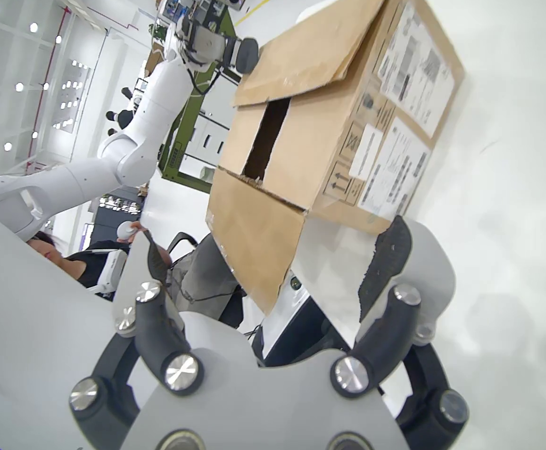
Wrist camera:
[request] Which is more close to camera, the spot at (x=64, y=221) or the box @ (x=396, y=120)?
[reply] The box @ (x=396, y=120)
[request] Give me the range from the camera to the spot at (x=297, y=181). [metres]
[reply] 0.234m
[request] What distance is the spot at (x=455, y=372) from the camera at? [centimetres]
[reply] 21.8cm
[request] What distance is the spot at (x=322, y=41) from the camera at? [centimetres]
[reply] 22.4cm
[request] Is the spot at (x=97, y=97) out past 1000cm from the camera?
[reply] No
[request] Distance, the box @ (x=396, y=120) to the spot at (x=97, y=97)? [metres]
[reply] 7.197m
